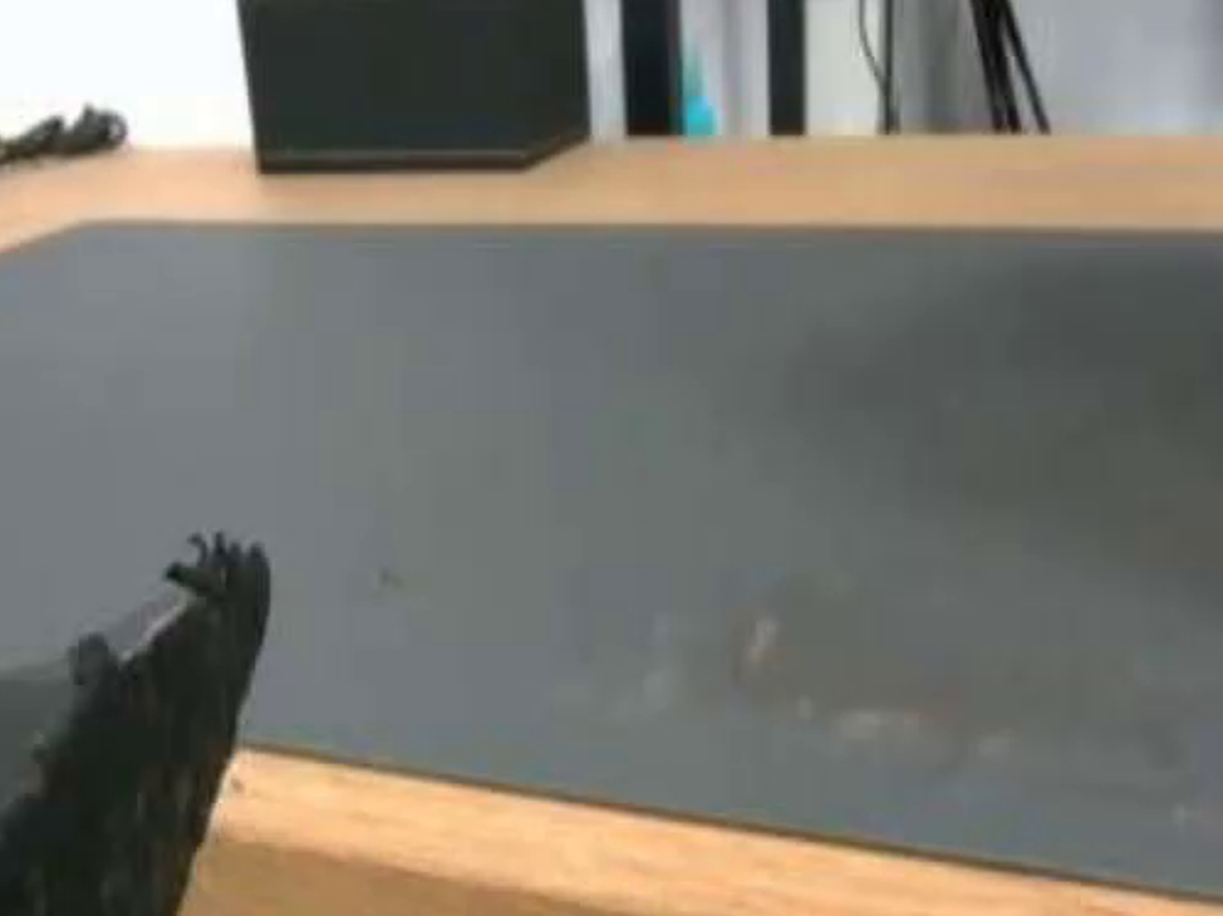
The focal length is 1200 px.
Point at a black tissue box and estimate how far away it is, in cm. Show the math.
Location: (386, 67)
Opposite edges: (250, 80), (586, 56)
Size in the image = √((586 − 250)² + (80 − 56)²) = 337 px
Actual size ≈ 22.4 cm
Depth = focal length × actual size ÷ size in the image = 1200 × 22.4 ÷ 337 = 79.8 cm
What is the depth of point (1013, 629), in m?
0.264
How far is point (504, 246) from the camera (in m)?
0.582
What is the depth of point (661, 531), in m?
0.314
